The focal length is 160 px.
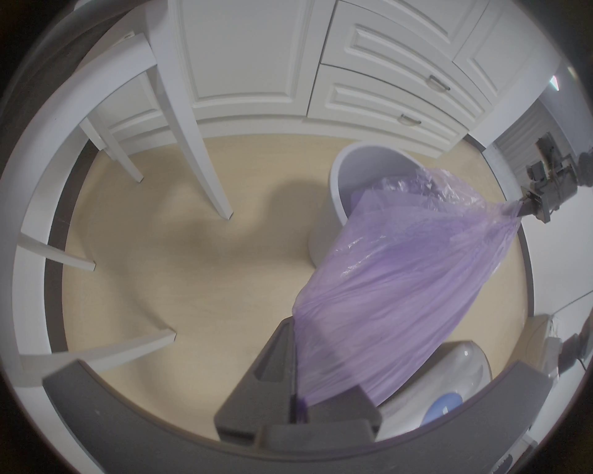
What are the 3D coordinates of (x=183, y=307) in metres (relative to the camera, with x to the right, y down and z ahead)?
(-0.260, 0.162, 0.303)

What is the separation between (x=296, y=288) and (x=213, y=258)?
0.211 metres

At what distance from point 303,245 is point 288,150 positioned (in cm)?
33.1

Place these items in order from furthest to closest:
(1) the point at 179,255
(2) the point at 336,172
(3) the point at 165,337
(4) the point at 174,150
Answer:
1. (4) the point at 174,150
2. (1) the point at 179,255
3. (3) the point at 165,337
4. (2) the point at 336,172

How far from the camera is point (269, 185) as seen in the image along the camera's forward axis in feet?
1.459

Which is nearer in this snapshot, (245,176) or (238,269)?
(238,269)

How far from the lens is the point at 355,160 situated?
0.223 m

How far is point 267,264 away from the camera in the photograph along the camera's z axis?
1.227 ft

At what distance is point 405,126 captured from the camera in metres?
0.475

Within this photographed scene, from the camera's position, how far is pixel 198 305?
1.023 ft

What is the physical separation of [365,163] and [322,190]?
230mm

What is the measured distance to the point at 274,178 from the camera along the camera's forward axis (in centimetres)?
45.5

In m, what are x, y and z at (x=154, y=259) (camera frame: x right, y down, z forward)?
(-0.369, 0.059, 0.330)

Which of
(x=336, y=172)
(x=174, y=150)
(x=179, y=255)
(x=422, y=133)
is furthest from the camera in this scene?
(x=422, y=133)

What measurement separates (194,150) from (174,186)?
1.055ft

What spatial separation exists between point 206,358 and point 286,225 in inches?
14.69

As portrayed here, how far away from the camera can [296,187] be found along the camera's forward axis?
17.95 inches

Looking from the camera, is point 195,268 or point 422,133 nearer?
point 195,268

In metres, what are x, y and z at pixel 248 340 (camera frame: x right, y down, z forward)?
(-0.104, 0.224, 0.302)

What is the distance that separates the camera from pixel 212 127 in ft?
1.425

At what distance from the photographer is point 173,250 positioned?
347 millimetres

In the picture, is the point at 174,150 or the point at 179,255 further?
the point at 174,150

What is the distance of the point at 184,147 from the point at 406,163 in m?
0.353
